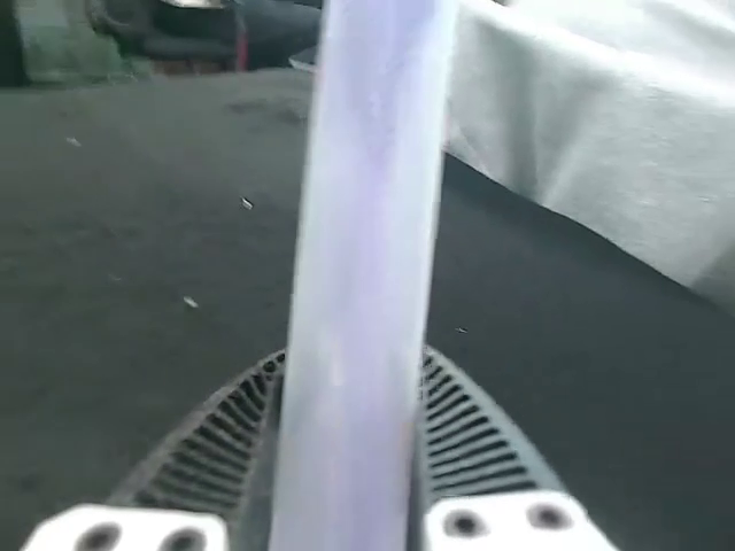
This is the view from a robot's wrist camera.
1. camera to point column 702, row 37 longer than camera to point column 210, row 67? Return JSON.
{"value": false}
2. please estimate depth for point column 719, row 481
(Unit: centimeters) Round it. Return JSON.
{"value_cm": 28}
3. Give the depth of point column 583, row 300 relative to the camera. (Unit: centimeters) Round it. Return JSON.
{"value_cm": 39}
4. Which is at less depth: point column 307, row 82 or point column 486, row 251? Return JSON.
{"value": "point column 486, row 251"}
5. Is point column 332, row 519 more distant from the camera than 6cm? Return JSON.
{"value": true}
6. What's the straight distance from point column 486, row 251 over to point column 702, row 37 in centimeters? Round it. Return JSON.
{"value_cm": 26}
